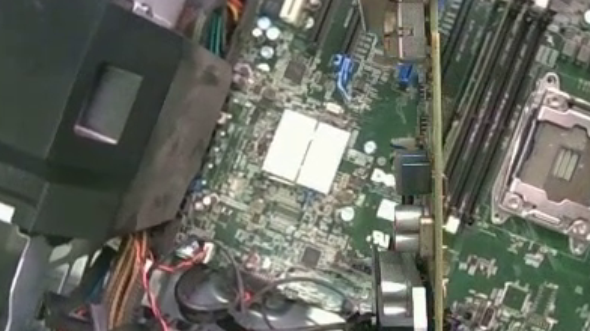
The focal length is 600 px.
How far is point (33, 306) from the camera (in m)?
0.264
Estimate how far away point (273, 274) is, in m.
0.379
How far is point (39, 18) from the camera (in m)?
0.227
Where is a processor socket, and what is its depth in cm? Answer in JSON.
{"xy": [566, 157], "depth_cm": 38.0}
